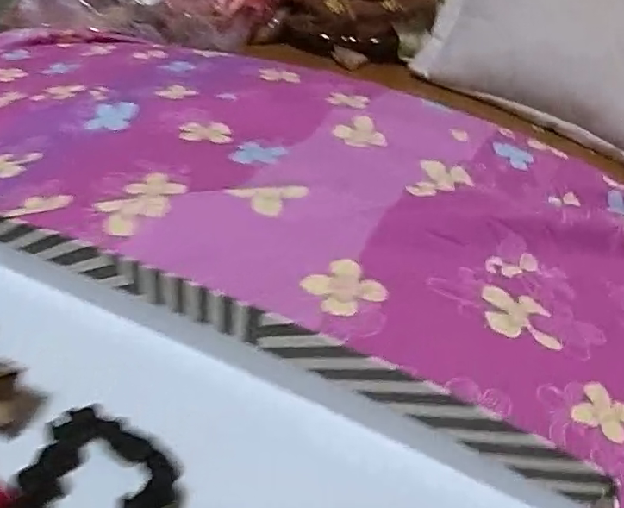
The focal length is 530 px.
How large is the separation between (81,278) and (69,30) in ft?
1.925

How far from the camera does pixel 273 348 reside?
19.9 cm

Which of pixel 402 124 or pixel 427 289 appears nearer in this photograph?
pixel 427 289

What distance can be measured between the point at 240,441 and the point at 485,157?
32.3 centimetres

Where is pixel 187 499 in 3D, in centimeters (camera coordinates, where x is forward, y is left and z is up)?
(16.3, 4.2, -8.4)

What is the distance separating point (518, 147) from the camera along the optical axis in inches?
17.87

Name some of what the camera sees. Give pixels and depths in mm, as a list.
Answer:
- white pillow (560,43): 628 mm
- bed (431,228): 302 mm

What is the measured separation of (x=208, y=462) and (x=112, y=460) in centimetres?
3.6

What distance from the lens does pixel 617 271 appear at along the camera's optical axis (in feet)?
1.055

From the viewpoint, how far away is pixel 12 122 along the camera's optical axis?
0.422m

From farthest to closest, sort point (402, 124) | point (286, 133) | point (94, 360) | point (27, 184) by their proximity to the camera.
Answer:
point (402, 124), point (286, 133), point (27, 184), point (94, 360)

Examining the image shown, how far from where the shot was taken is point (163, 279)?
20.4cm

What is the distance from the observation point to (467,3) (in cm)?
69.6

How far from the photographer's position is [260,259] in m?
0.272

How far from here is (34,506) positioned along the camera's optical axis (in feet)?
0.476

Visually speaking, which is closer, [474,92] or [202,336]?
[202,336]

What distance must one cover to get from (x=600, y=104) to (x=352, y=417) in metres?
0.612

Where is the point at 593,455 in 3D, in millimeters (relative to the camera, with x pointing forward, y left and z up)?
(204, -132, -81)
